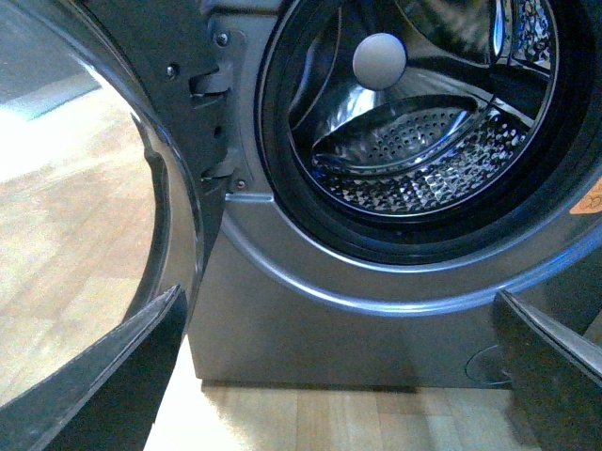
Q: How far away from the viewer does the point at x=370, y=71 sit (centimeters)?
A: roughly 77.2 cm
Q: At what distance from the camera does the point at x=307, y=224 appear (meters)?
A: roughly 0.465 m
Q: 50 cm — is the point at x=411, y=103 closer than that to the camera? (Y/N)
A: N
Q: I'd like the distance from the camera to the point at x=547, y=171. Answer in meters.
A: roughly 0.444 m
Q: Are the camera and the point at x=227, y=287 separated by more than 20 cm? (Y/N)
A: Y
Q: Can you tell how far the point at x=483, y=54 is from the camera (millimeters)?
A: roughly 757 mm
